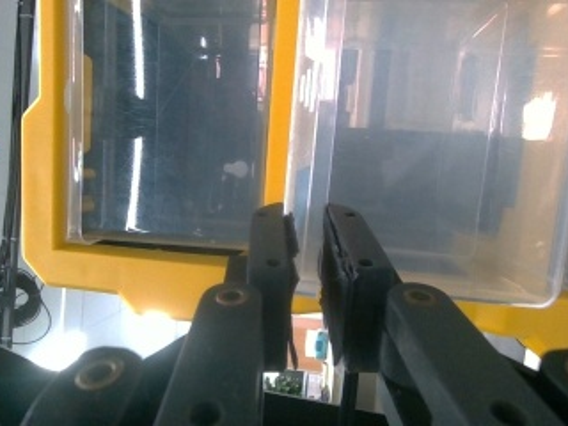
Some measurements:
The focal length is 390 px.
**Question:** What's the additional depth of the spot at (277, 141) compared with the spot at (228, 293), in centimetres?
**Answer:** 7.3 centimeters

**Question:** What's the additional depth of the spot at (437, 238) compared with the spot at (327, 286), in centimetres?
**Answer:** 4.7 centimeters

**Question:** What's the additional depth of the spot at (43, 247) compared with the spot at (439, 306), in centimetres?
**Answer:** 8.3 centimeters

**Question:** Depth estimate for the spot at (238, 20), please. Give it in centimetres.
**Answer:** 15.3 centimeters

